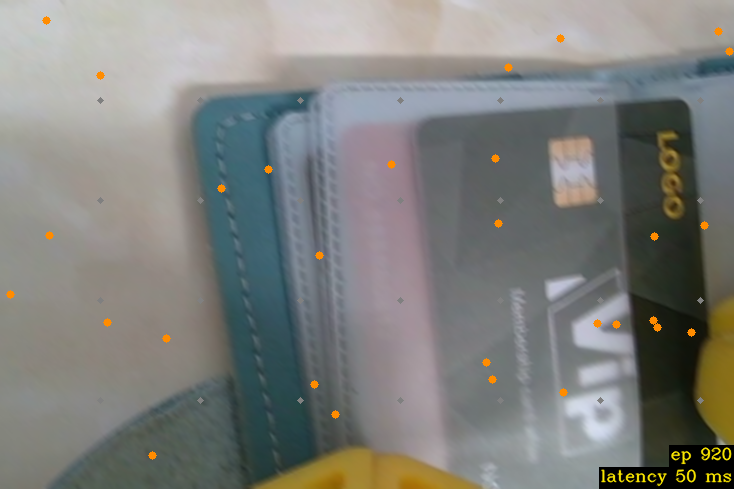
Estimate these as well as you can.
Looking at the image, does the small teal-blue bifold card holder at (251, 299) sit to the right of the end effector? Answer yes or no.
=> No
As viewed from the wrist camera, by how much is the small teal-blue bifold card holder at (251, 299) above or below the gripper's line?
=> 27 millimeters up in the wrist view.
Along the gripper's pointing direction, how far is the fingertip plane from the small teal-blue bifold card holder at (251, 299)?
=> About 9 millimeters along the axis.
